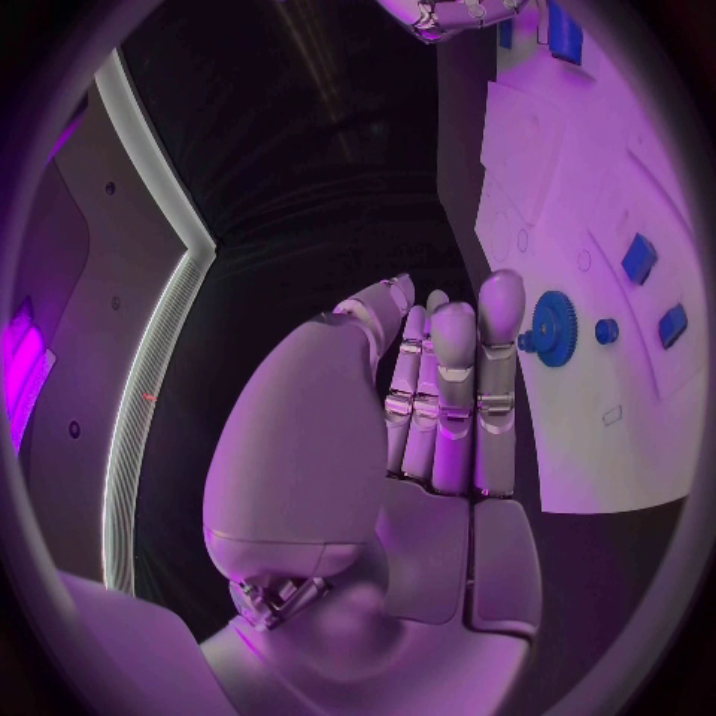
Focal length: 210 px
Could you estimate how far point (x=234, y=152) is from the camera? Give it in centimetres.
88.8 cm
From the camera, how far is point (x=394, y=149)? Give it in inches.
33.3 in
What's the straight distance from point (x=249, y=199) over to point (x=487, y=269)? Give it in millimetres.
1493 mm
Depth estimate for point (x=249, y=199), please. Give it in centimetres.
111.5 cm
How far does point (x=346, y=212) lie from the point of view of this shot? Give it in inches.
41.3 in
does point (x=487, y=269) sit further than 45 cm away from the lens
No
